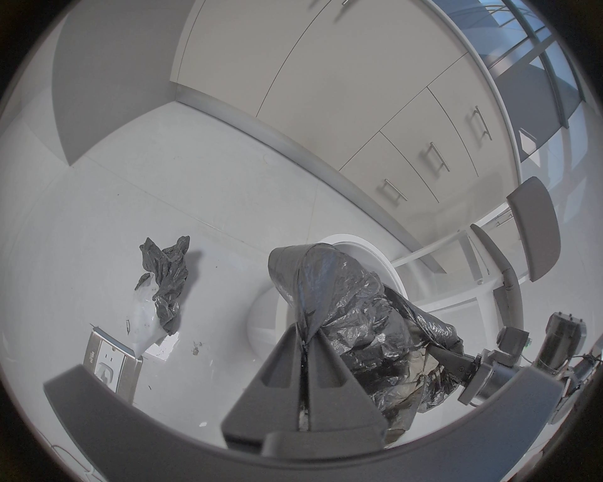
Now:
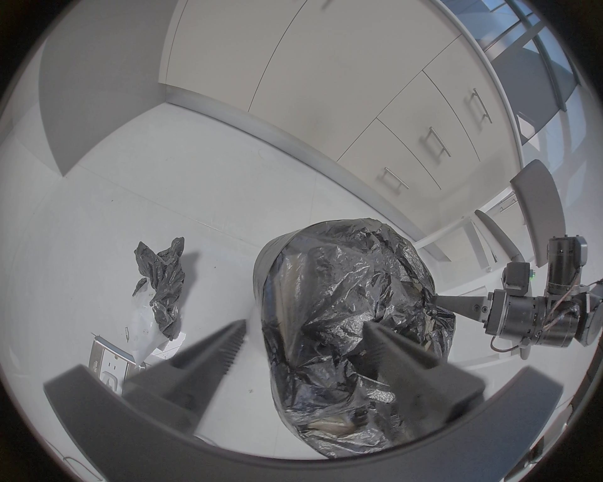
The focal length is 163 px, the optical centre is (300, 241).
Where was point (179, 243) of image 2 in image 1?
[184, 241]
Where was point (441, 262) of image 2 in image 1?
[437, 273]
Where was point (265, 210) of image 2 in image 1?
[267, 215]
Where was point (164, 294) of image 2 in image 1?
[167, 290]
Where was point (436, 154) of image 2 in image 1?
[435, 168]
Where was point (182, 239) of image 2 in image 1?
[187, 238]
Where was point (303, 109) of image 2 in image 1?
[309, 118]
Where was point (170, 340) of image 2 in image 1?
[168, 335]
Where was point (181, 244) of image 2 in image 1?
[187, 243]
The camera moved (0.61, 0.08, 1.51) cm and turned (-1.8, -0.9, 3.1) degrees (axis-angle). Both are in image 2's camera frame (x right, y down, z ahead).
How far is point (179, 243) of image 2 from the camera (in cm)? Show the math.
Same point in image 1: (184, 241)
Lens distortion: too large to triangulate
Estimated depth ≈ 21.9 cm
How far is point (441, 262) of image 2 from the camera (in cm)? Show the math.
Same point in image 1: (437, 273)
Lens distortion: too large to triangulate
Estimated depth ≈ 108.0 cm
